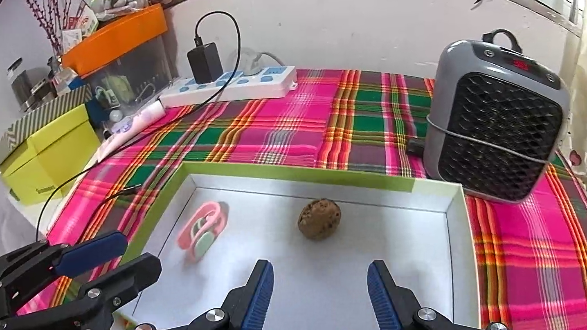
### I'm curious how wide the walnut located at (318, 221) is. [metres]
Just about 0.027 m.

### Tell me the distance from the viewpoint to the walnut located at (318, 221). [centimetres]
Close to 16.9 cm.

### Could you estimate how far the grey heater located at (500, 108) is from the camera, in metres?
About 0.132 m from the camera.

